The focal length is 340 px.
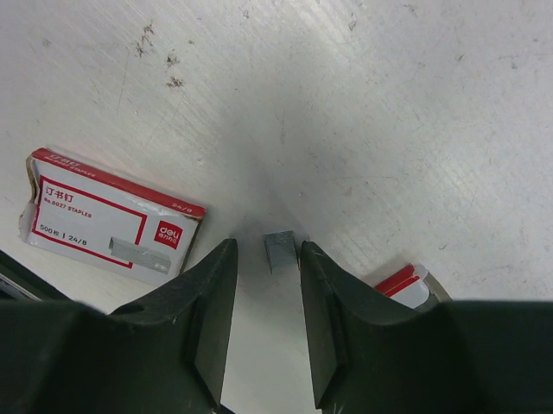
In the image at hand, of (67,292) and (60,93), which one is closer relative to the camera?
(60,93)

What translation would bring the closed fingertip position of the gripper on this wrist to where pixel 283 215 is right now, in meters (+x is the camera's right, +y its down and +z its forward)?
(0.007, -0.015, -0.006)

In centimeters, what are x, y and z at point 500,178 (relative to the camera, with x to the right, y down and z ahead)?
(9.1, -1.1, 13.6)

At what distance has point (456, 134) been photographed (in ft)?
0.42

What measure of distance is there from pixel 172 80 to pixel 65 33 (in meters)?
0.04

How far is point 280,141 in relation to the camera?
131 mm

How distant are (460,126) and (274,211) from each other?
0.08m

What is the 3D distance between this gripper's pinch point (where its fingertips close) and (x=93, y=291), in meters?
0.09

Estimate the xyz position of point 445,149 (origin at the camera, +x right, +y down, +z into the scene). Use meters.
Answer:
(0.067, -0.022, 0.132)

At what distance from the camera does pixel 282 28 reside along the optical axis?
116mm

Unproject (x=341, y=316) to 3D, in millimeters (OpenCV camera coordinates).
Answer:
(14, 24, 72)

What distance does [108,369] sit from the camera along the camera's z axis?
0.04 metres

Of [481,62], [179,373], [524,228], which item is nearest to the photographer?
[179,373]

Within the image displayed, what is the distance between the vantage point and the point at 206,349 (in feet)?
0.26

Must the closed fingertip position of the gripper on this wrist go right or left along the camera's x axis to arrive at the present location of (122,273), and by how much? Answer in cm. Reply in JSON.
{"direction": "left", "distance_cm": 6.2}

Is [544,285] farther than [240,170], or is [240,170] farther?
[544,285]

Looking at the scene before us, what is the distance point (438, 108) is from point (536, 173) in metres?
0.05

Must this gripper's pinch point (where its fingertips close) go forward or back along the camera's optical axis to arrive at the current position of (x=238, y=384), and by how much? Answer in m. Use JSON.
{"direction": "forward", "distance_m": 0.036}

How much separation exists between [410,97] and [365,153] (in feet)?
0.09

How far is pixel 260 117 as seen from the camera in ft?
0.42

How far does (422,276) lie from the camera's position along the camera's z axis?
0.14 metres

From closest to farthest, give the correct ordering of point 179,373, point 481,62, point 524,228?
point 179,373 < point 481,62 < point 524,228

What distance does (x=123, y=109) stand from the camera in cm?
12.7

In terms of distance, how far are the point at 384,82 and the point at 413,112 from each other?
16 millimetres

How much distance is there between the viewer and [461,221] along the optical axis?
144 millimetres

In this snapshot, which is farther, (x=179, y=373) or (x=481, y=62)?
(x=481, y=62)

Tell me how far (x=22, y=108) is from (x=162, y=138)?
54 mm
